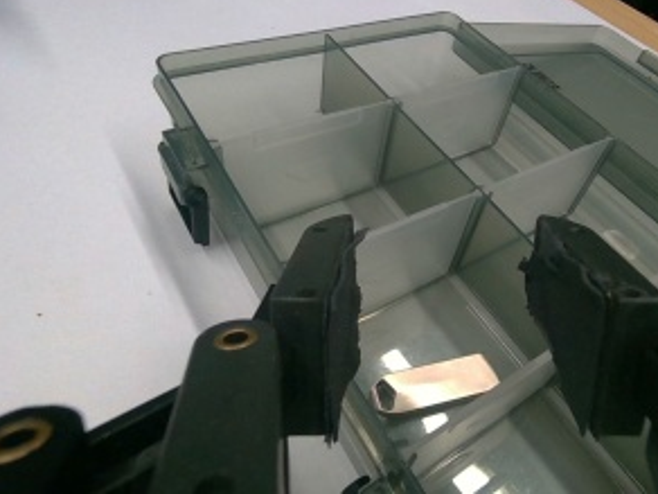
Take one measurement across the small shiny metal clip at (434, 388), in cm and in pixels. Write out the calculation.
Physical span ≈ 1.1 cm
Opposite edges: (429, 366), (438, 403)
Span in pixels = √((438 - 429)² + (403 - 366)²) = 38 px
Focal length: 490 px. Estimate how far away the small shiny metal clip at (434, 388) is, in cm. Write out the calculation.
Depth = focal length · physical span / span in pixels = 490 · 1.1 / 38 = 14.2 cm
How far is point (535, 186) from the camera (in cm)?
16.4
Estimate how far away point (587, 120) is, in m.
0.180
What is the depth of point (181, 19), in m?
0.261
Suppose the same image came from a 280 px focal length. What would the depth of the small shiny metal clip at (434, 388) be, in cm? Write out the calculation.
Depth = focal length · physical span / span in pixels = 280 · 1.1 / 38 = 8.1 cm
